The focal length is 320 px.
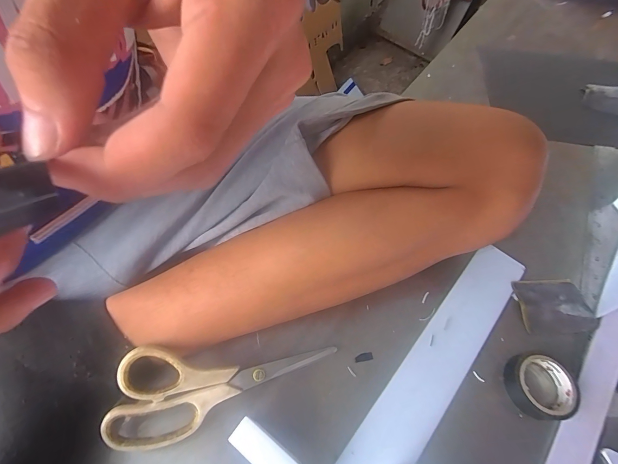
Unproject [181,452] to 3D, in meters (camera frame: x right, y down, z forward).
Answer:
(-0.103, 0.179, 0.259)

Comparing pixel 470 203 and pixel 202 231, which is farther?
pixel 202 231

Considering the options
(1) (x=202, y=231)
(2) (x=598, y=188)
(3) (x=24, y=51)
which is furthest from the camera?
(2) (x=598, y=188)

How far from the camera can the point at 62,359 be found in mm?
242

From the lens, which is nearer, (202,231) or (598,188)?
(202,231)

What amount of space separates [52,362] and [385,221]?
0.276 m

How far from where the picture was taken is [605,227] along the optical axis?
15.00 inches

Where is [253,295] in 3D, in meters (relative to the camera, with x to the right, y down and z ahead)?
(-0.045, 0.052, 0.263)

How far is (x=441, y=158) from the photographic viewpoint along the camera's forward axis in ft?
0.845

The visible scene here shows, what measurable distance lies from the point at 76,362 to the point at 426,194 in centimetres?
30.2

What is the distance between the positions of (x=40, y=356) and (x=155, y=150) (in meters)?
0.255

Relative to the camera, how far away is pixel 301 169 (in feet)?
0.858

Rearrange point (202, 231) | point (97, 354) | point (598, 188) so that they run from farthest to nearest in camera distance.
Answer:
point (598, 188), point (202, 231), point (97, 354)

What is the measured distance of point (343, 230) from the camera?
0.257m

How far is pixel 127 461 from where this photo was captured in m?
0.250

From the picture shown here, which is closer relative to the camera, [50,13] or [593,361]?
[50,13]

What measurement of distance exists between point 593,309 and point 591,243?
9.1 centimetres

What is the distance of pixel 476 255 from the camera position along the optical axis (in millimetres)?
358

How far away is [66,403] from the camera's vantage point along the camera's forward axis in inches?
9.22

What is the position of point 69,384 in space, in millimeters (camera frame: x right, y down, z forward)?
(-178, 113, 238)

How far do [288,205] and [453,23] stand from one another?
2.045 metres

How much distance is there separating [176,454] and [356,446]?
14.5 centimetres

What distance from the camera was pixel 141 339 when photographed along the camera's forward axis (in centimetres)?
25.8
